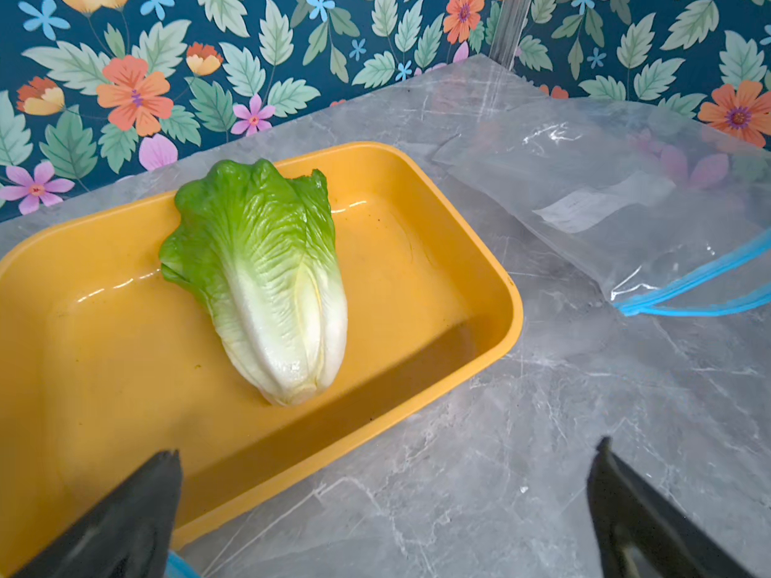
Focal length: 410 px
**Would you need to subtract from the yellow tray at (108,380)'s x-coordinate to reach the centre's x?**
No.

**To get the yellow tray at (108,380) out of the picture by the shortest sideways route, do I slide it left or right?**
Left.

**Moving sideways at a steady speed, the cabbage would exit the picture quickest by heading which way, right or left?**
Left.

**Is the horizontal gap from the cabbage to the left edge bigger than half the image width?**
No.

